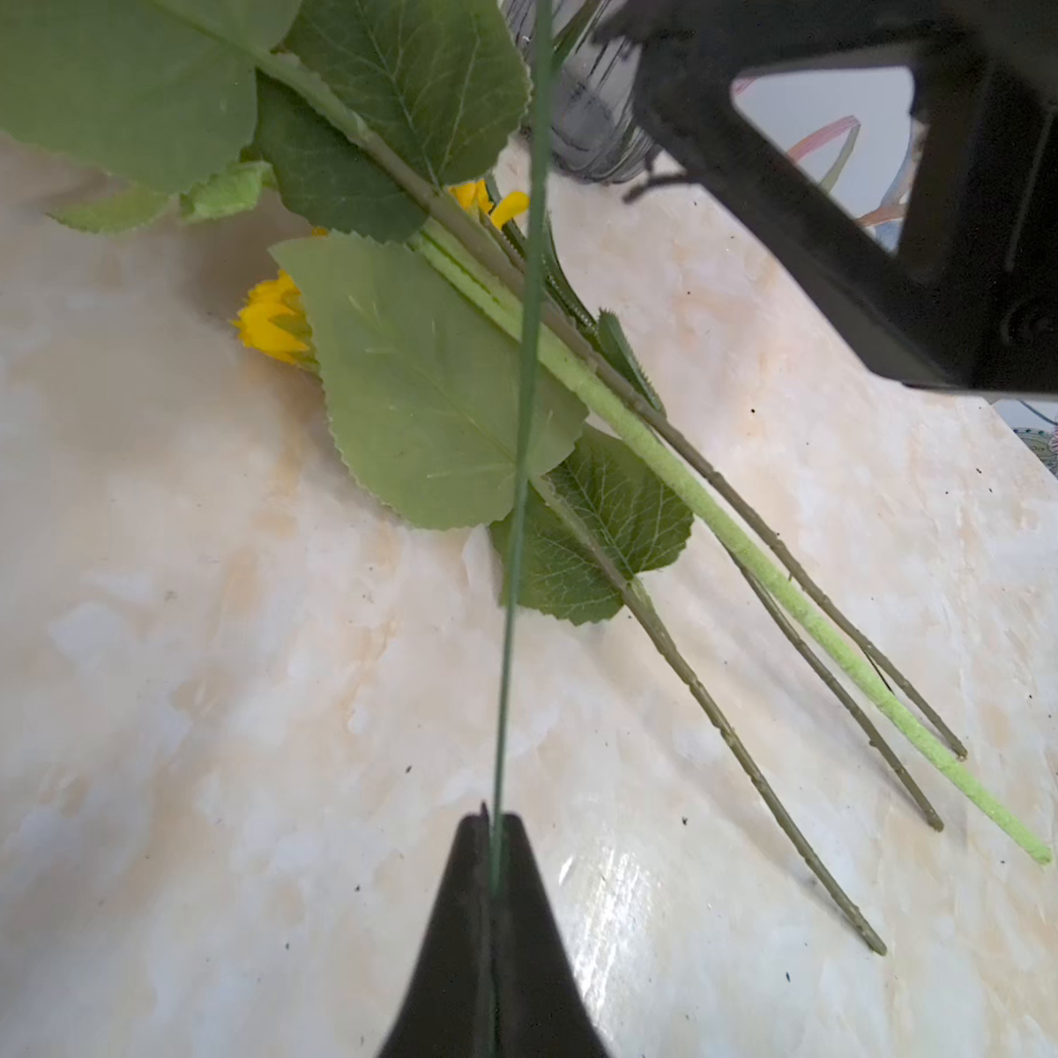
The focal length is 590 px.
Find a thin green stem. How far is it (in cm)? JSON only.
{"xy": [635, 597], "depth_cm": 18.7}
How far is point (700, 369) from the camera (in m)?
0.296
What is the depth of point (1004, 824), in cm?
24.9
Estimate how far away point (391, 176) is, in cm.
14.0
